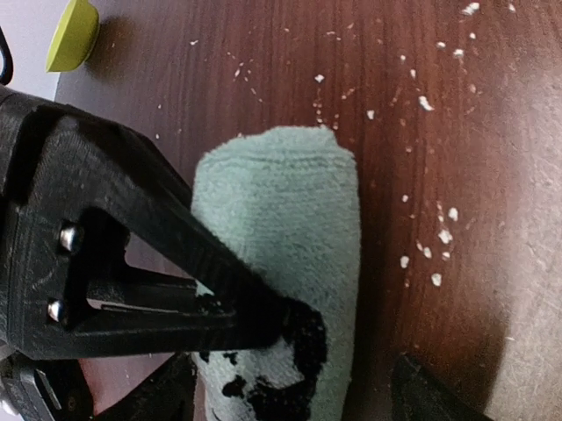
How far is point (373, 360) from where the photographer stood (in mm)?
104

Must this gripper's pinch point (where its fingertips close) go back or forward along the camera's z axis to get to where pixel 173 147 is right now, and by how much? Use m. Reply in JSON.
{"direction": "forward", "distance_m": 0.076}

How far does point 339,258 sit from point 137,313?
0.060 m

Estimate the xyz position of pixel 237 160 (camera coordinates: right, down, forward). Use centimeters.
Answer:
(-1.3, -1.6, 7.6)

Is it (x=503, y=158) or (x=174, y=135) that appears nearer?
(x=503, y=158)

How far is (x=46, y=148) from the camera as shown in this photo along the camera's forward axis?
4.5 cm

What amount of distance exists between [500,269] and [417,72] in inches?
3.00

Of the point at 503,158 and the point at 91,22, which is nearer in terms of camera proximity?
the point at 503,158

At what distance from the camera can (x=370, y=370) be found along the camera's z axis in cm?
10.5

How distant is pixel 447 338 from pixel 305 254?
63mm

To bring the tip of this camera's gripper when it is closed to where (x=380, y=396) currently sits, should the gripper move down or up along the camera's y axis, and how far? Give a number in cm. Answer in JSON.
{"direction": "down", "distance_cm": 1.9}

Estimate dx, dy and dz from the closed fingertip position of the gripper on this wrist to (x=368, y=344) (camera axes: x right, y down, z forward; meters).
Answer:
(0.030, -0.004, 0.013)

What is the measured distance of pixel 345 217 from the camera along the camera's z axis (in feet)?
0.269

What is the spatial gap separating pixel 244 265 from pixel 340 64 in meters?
0.090

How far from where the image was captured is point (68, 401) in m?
0.089

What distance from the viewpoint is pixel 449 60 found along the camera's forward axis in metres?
0.087

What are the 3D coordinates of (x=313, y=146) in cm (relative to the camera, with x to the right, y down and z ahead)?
(0.7, -1.9, 7.7)

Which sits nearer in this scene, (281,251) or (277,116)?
(281,251)

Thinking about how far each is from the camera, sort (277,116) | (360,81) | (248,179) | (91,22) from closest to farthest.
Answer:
(248,179) → (360,81) → (277,116) → (91,22)

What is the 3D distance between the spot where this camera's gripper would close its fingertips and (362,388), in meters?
0.037

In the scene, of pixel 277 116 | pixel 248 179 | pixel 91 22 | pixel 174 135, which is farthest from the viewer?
pixel 91 22

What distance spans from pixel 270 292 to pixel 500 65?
0.110 meters

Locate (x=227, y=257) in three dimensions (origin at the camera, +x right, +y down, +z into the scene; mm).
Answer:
(-15, 9, 72)

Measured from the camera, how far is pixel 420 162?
95 millimetres

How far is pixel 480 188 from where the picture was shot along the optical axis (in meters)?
0.084

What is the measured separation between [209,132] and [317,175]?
9.6cm

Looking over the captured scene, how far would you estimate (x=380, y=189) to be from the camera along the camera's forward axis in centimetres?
10.3
